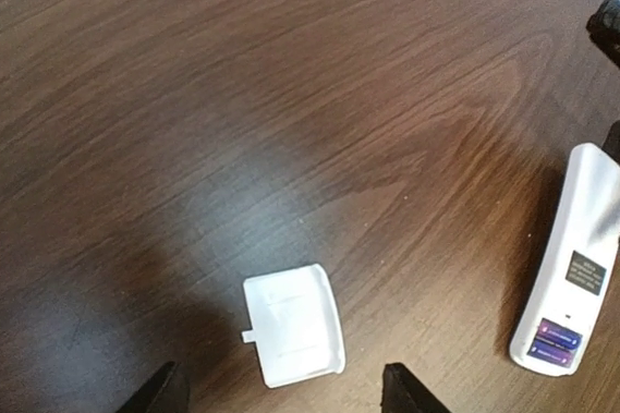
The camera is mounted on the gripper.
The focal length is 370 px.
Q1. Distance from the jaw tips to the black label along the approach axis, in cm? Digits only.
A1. 6.1

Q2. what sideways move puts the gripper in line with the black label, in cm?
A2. 17.3 right

